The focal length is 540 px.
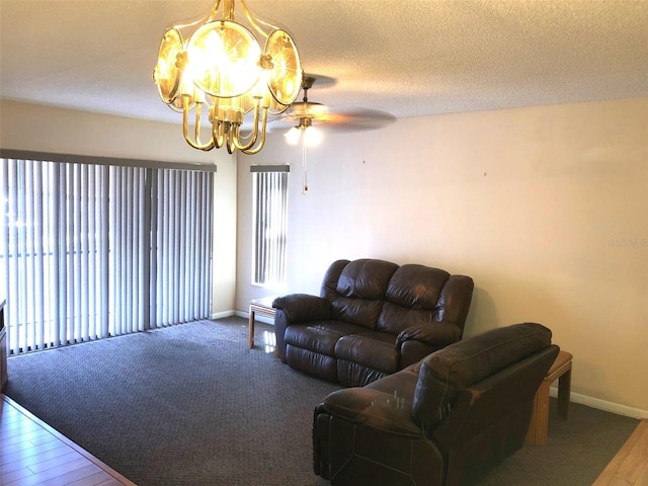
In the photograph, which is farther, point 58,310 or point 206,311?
point 206,311

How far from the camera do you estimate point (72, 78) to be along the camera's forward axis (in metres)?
3.87

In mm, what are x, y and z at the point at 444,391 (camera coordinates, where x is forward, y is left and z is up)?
(2432, -543, -666)

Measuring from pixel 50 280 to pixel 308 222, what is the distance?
8.96ft

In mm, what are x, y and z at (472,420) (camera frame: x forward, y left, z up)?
(2600, -711, -852)

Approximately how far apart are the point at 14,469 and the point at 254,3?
256 centimetres

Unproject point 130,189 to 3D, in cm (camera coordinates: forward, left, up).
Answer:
(581, 208, 57)

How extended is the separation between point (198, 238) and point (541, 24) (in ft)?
16.1

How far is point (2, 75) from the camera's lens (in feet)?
12.6

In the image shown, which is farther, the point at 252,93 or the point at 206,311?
the point at 206,311

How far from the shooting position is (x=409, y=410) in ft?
8.93

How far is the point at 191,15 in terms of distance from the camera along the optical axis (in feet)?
8.02

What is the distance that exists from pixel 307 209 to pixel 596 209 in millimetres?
3079

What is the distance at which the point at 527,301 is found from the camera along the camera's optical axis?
4594 millimetres

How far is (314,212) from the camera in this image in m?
6.16

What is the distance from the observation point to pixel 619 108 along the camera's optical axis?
13.4 feet

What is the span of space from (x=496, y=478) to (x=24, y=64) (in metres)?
3.86

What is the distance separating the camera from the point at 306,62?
10.6 feet

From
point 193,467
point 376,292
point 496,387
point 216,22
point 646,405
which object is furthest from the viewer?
point 376,292

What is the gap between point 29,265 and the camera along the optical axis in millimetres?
5109

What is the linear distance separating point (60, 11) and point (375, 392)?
2444mm

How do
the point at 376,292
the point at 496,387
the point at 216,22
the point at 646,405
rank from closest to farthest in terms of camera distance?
1. the point at 216,22
2. the point at 496,387
3. the point at 646,405
4. the point at 376,292

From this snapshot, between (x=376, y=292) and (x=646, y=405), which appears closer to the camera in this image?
(x=646, y=405)
